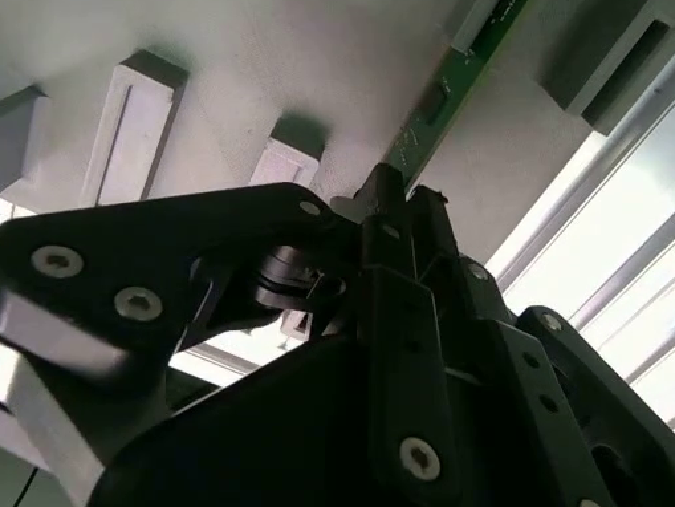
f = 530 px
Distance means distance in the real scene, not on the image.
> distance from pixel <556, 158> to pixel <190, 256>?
12.9 centimeters
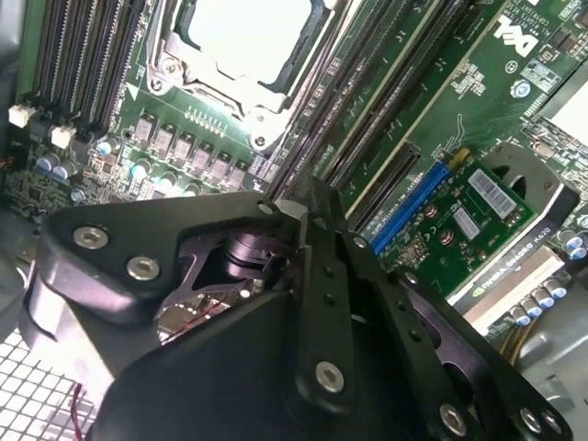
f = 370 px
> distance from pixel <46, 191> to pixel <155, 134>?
8.3 centimeters
